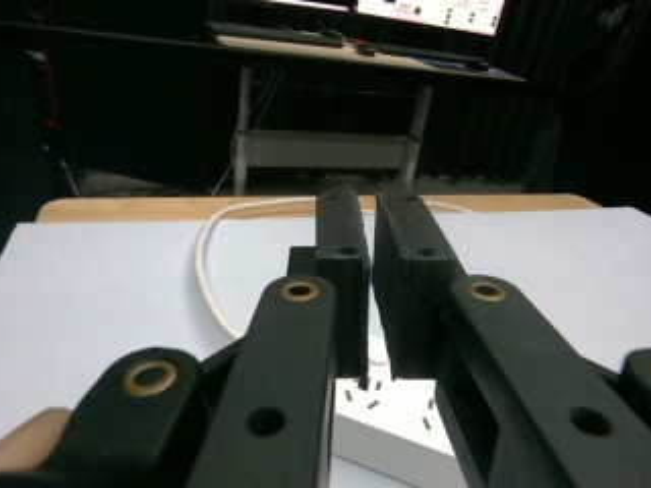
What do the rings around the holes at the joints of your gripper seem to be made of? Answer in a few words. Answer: Brass or a similar gold-coloured metal
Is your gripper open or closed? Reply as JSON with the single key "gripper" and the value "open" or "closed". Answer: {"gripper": "closed"}
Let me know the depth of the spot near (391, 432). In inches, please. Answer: Around 8.7 inches
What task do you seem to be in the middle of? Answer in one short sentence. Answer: I seem to be reaching toward a white power strip on the table, perhaps to handle it or its cable.
